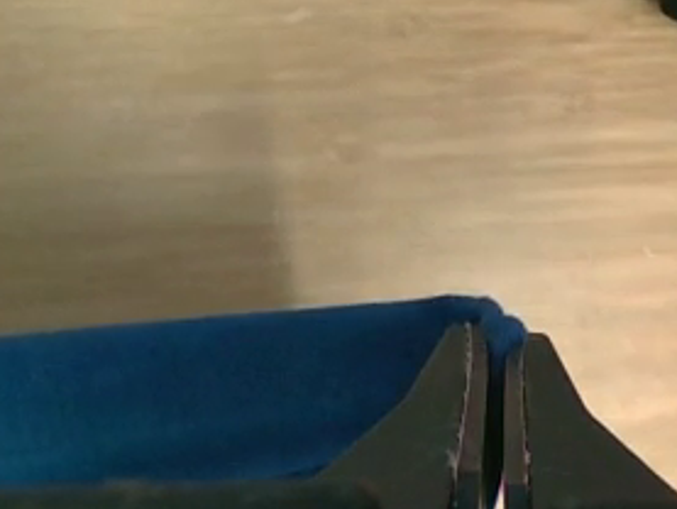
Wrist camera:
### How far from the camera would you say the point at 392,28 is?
about 287 mm

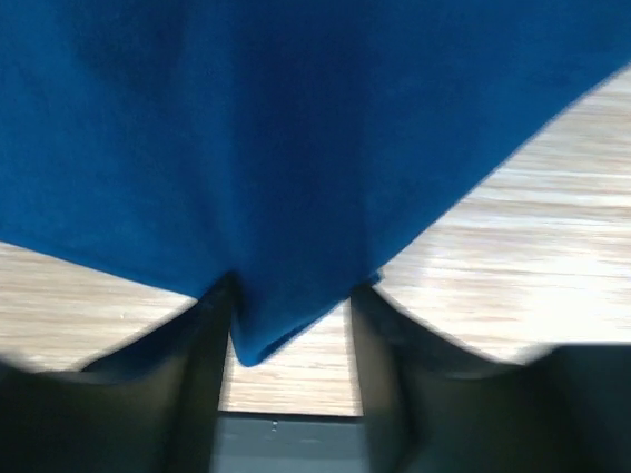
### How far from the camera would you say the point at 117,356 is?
about 80 mm

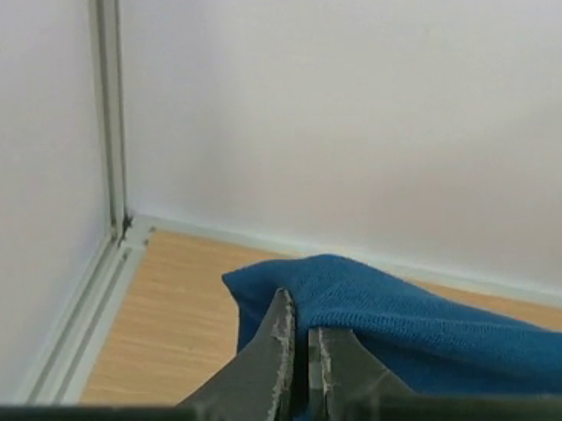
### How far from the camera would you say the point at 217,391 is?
about 84 mm

